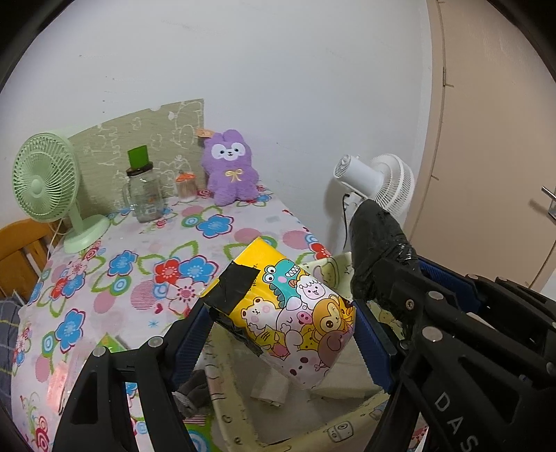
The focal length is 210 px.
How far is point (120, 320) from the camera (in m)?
0.240
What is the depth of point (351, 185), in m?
0.652
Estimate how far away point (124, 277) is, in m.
0.310
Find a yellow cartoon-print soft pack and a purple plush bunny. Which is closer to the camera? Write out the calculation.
Yellow cartoon-print soft pack: at (302, 325), depth ≈ 9.4 cm
Purple plush bunny: at (226, 156), depth ≈ 50.2 cm
Depths: 9.4 < 50.2
Answer: yellow cartoon-print soft pack
